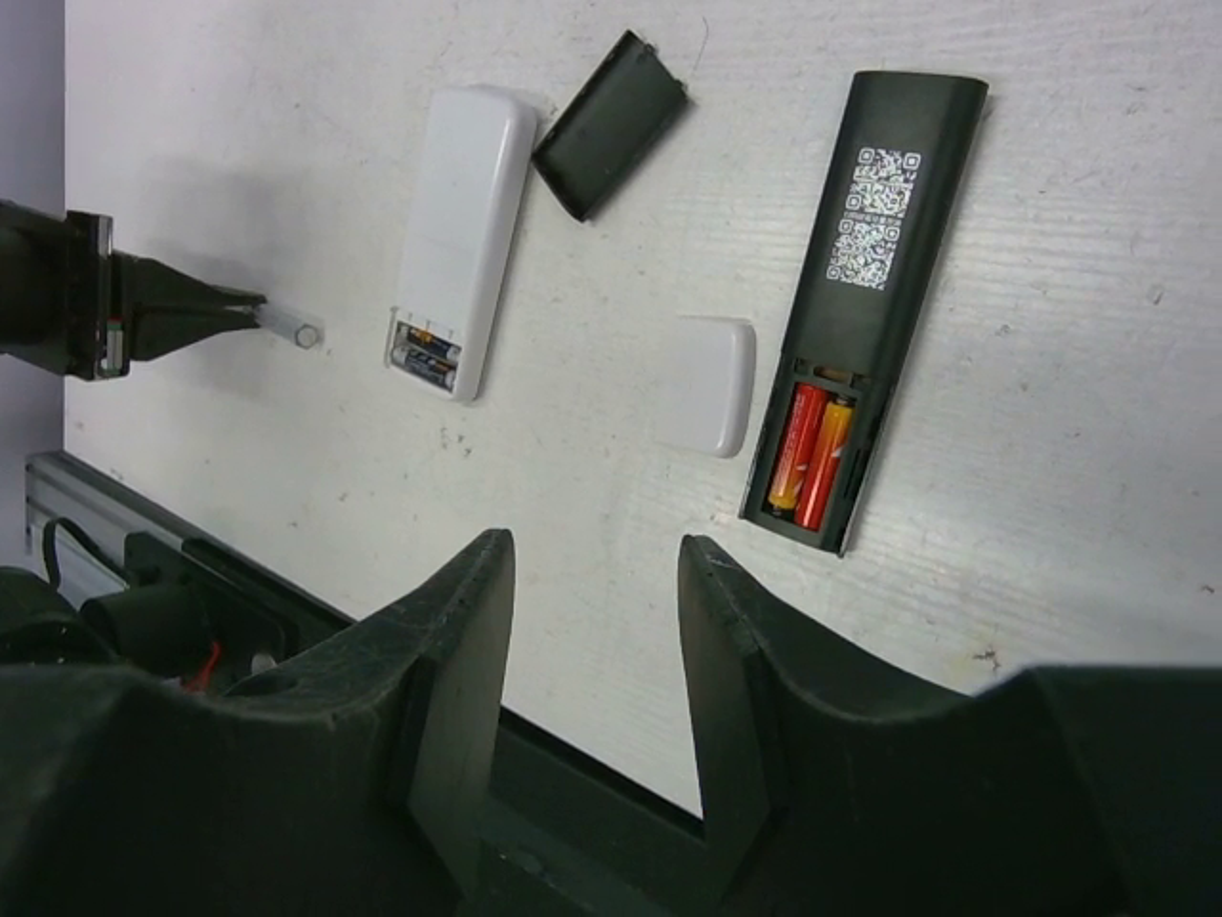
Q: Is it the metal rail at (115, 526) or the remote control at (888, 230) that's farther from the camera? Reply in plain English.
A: Comparing the metal rail at (115, 526) with the remote control at (888, 230), the object at greater depth is the metal rail.
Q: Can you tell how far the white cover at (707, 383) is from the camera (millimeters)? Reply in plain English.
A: Along the camera's viewing axis, the white cover at (707, 383) is 275 millimeters out.
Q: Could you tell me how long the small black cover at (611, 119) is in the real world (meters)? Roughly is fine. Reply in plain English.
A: The real-world length of the small black cover at (611, 119) comes to approximately 0.06 meters.
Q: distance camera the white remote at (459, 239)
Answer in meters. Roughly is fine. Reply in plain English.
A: In camera coordinates, the white remote at (459, 239) has a depth of 0.32 meters.
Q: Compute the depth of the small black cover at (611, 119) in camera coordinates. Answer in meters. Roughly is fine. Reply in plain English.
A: The camera is separated from the small black cover at (611, 119) by 0.29 meters.
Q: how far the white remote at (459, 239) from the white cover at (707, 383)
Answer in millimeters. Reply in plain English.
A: The segment joining the white remote at (459, 239) and the white cover at (707, 383) has a length of 128 millimeters.
